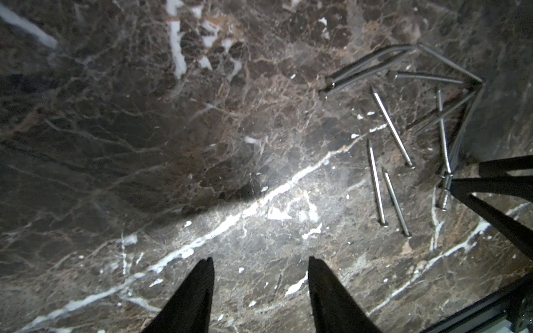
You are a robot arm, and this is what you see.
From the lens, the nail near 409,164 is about 15cm away.
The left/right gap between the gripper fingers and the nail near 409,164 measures 12cm to the right.
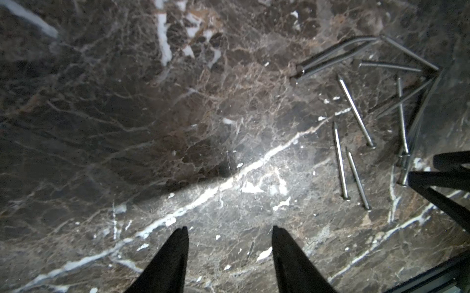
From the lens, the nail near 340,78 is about 13cm away.
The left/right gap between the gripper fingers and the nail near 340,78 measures 9cm to the right.
